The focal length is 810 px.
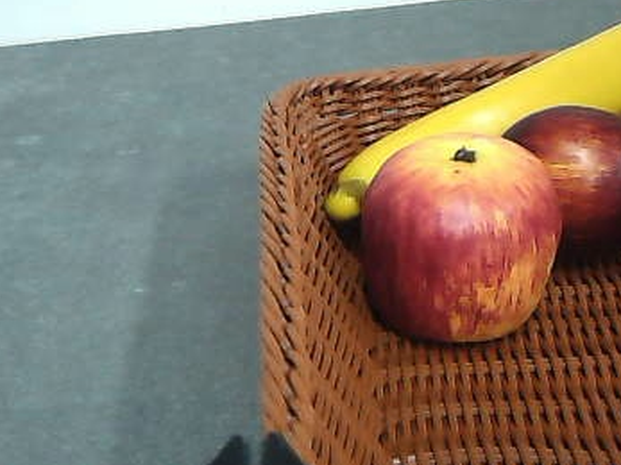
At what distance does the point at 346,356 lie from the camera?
269 millimetres

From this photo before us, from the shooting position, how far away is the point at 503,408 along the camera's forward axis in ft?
0.905

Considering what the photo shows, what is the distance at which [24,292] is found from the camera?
36.6 centimetres

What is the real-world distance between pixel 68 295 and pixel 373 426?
6.55 inches

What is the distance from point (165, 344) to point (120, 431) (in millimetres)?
50

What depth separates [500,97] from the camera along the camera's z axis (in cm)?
35.9

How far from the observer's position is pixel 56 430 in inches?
11.39

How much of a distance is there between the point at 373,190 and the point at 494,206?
0.045 m

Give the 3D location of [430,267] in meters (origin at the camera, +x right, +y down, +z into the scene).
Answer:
(0.040, 0.012, 0.274)

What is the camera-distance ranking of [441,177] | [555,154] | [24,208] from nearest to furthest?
[441,177] → [555,154] → [24,208]

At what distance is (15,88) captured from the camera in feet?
2.028

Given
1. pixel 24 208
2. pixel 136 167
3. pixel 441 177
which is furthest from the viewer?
pixel 136 167

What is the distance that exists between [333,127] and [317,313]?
0.520 ft

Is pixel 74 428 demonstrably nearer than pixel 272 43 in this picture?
Yes

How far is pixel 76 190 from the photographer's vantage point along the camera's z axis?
44.9 cm

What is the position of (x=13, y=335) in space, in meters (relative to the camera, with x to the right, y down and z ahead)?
(-0.127, 0.044, 0.338)

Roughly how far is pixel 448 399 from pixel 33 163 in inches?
12.32

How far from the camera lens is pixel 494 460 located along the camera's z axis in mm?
257

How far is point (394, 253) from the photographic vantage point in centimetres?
28.1

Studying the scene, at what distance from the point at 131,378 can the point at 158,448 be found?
0.135 ft

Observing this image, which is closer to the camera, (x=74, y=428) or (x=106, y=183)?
(x=74, y=428)

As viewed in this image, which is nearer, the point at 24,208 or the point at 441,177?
the point at 441,177

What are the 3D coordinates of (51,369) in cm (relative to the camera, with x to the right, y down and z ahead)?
(-10.4, 5.5, 31.8)
